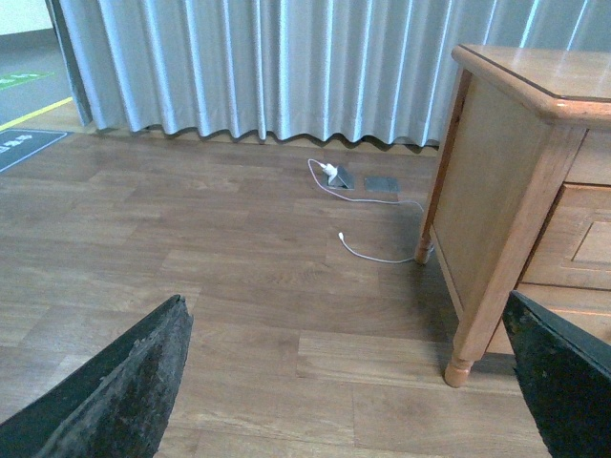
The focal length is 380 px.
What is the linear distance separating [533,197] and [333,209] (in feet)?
2.650

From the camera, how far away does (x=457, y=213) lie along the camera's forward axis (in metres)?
0.734

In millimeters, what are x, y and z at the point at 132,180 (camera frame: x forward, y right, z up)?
(1345, -614, 190)

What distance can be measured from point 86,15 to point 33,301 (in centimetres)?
119.6

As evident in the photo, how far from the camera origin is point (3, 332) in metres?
0.777

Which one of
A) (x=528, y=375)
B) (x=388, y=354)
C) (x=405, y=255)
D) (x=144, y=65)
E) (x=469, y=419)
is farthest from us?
(x=144, y=65)

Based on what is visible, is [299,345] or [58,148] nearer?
[299,345]

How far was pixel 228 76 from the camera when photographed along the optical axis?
1.536 metres

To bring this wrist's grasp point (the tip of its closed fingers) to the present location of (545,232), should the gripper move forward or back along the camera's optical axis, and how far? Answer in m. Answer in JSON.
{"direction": "forward", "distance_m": 0.375}

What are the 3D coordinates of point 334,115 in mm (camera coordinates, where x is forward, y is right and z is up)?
(1667, 128, 519)

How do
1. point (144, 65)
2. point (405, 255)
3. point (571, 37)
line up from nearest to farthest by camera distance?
point (405, 255) < point (571, 37) < point (144, 65)

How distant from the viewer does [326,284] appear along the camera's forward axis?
936 mm

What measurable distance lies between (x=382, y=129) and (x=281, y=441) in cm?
138.9

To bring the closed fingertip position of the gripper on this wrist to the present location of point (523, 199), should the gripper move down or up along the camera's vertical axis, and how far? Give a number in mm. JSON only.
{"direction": "up", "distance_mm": 60}

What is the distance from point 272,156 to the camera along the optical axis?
158.0 cm

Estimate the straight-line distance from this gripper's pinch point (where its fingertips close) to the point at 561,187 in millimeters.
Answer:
457

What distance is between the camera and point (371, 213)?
1231 millimetres

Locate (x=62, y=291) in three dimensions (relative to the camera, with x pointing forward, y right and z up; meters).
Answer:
(0.883, -0.568, -0.134)

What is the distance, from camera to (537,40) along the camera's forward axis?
4.635 feet

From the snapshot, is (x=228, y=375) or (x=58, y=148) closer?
(x=228, y=375)

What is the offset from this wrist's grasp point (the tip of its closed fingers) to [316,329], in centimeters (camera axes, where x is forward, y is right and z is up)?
(71.1, 1.3, -18.5)

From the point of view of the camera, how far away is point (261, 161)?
152.8cm

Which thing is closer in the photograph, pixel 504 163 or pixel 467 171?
pixel 504 163

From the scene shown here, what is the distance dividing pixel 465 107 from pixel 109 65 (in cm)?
147.1

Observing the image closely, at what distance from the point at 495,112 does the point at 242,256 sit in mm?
683

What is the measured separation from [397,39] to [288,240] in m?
0.945

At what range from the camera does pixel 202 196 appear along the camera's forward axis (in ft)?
4.176
